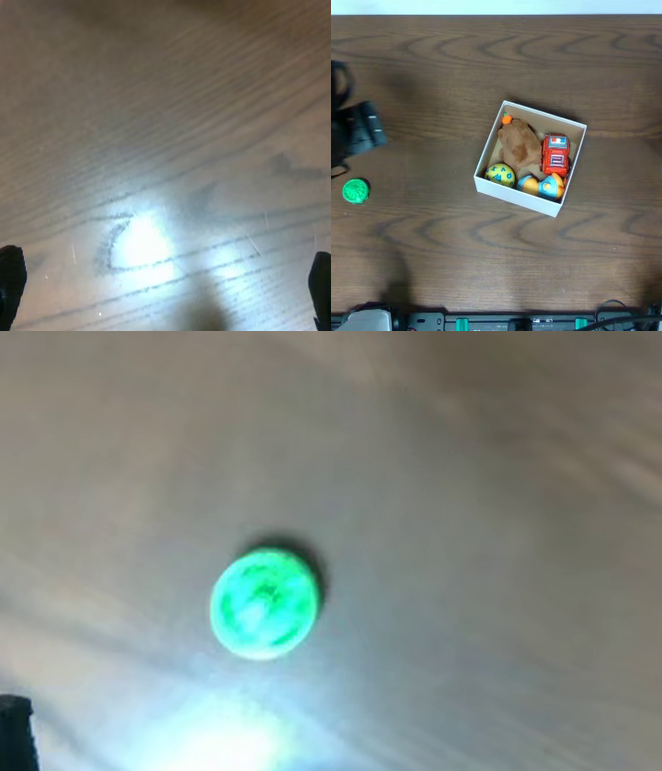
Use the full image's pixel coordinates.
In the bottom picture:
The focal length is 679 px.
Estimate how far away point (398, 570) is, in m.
0.361
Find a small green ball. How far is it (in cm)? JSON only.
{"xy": [265, 604], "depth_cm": 33.8}
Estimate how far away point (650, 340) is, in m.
0.367
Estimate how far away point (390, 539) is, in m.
0.362
